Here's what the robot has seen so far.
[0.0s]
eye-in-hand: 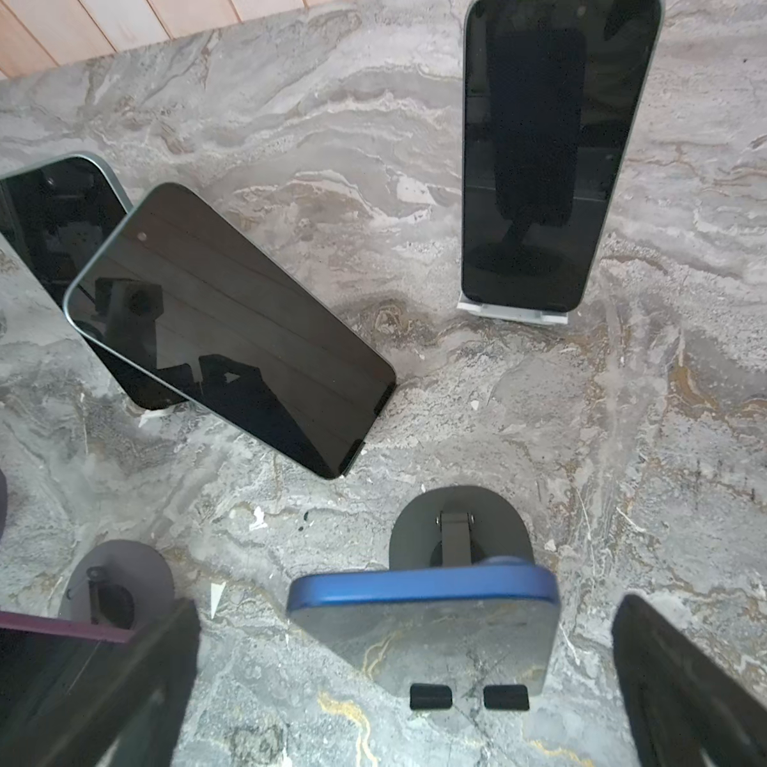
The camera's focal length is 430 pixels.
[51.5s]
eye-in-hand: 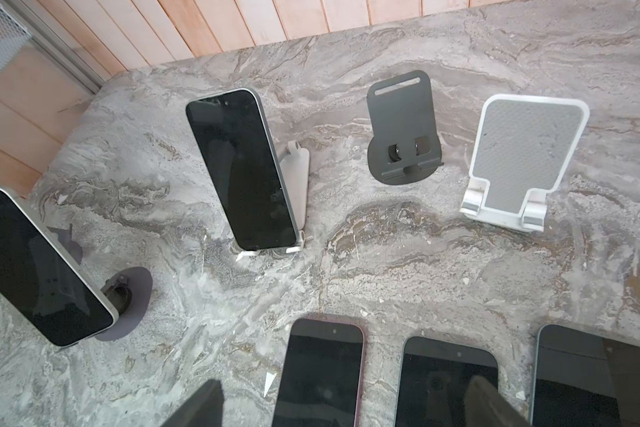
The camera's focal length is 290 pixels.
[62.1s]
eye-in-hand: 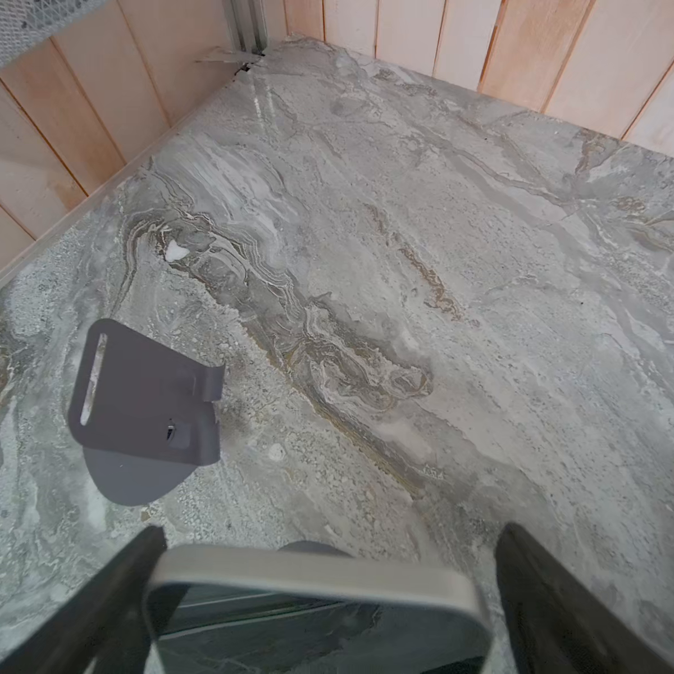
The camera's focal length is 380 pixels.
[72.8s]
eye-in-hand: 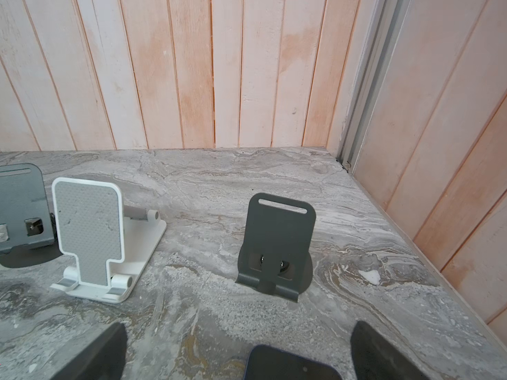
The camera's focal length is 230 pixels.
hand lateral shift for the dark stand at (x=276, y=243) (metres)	right by 0.037
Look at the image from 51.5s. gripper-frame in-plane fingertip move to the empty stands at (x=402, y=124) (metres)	right by 0.059 / up by 0.043
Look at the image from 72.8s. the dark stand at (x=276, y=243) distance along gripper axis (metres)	0.110
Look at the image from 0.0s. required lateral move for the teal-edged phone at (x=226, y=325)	left
